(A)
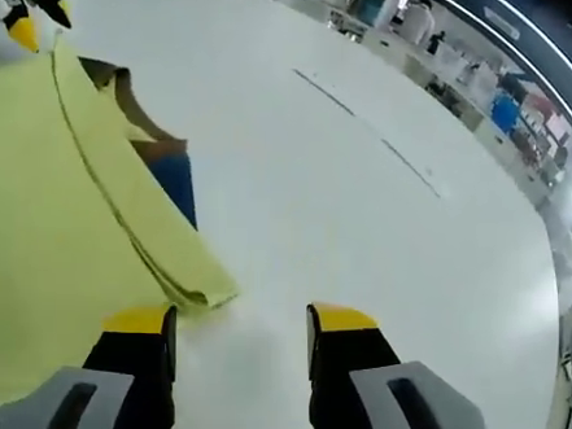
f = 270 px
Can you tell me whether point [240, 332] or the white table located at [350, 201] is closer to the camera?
point [240, 332]

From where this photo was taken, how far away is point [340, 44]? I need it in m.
0.677

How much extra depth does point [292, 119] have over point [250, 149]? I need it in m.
0.059

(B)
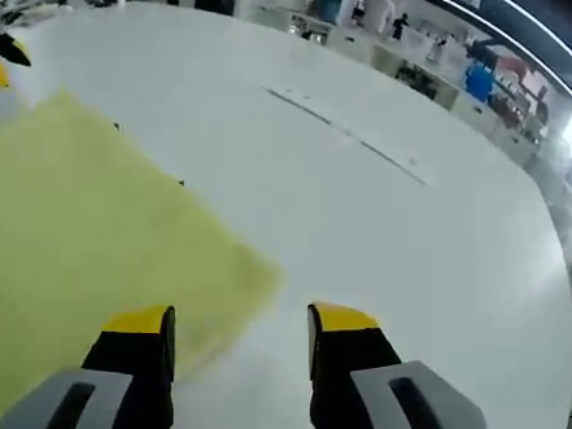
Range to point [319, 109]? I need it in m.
0.414

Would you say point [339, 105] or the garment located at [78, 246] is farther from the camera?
point [339, 105]

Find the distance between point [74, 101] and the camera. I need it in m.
0.262

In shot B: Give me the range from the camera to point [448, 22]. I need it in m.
5.492

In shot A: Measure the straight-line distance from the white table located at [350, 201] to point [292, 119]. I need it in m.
0.114

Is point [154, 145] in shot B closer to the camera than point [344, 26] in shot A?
Yes

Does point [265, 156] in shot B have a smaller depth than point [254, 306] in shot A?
No

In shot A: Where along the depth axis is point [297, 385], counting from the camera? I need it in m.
0.128

